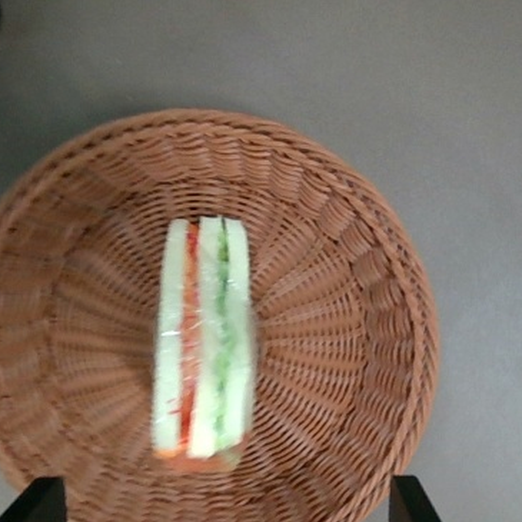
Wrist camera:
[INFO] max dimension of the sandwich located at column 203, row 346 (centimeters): 14
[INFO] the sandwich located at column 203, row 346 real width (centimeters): 6
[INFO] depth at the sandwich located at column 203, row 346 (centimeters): 31
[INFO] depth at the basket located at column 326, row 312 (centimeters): 38
